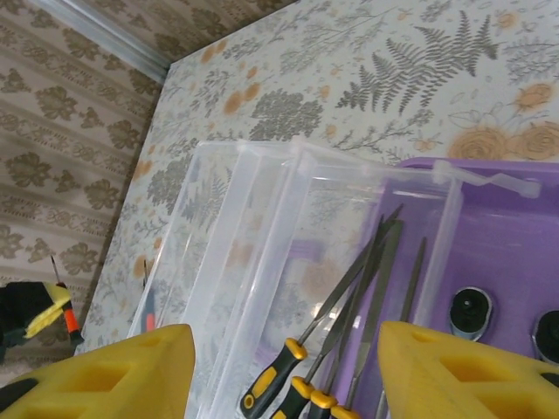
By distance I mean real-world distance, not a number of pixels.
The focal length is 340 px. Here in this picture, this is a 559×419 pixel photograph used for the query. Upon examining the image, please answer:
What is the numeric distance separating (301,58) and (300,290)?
0.30 meters

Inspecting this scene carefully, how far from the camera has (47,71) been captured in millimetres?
645

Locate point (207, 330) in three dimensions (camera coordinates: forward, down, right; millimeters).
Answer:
(249, 89, -55)

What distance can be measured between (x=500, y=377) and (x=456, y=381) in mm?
12

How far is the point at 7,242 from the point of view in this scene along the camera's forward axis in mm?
612

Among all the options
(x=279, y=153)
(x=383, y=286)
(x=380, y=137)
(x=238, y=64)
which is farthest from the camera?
(x=238, y=64)

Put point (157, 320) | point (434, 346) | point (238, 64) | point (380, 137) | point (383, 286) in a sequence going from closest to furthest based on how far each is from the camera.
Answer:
point (434, 346) < point (383, 286) < point (380, 137) < point (157, 320) < point (238, 64)

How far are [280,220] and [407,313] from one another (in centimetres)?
9.0

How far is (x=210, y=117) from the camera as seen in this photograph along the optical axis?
0.56 meters

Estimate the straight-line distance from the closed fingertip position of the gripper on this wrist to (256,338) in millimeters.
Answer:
128

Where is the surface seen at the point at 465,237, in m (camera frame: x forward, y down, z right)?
(0.252, 0.021, 0.137)

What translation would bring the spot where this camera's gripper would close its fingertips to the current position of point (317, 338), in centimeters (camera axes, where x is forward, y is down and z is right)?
(13.1, 4.9, 2.2)

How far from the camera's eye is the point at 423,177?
0.19 meters

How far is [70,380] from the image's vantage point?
6.4 cm

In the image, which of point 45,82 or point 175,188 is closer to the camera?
point 175,188

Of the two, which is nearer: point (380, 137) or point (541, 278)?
point (541, 278)

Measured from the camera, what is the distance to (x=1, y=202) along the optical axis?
0.60 m

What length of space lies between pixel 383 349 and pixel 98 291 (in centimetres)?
67.3

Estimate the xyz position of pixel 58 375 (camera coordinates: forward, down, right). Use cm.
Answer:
(6.4, 3.2, -4.3)

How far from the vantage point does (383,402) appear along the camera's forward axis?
0.599 feet

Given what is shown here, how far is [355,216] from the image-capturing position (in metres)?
0.32

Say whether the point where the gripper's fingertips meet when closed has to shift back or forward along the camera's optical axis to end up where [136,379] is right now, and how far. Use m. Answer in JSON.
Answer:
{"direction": "back", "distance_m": 0.030}

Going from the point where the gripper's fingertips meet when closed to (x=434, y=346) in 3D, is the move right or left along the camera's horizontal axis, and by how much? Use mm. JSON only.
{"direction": "right", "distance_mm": 32}

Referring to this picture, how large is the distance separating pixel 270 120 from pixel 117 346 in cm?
40.7

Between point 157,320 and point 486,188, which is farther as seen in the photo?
point 157,320

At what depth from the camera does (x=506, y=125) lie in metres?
0.26

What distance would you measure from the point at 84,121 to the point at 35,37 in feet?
0.54
